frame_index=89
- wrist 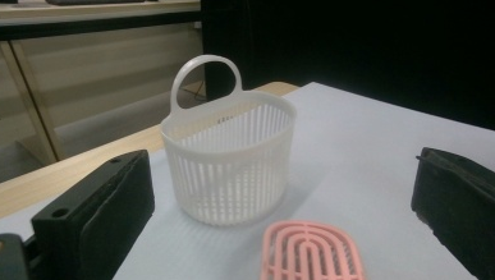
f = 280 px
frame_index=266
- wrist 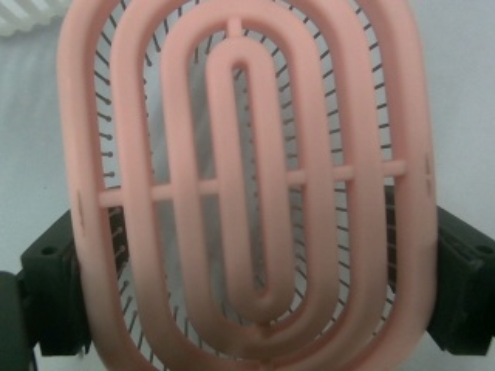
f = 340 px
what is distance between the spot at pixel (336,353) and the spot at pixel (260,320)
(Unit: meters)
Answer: 0.017 m.
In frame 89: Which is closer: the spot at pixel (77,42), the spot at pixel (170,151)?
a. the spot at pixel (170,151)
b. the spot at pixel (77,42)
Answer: a. the spot at pixel (170,151)
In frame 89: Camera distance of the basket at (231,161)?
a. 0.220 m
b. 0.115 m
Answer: a. 0.220 m
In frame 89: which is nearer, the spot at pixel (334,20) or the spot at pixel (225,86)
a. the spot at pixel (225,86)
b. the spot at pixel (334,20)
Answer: b. the spot at pixel (334,20)
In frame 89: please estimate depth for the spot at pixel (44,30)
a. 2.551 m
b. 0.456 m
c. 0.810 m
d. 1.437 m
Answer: c. 0.810 m
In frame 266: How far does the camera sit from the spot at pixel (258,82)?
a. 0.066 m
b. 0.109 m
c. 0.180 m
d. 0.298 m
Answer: a. 0.066 m
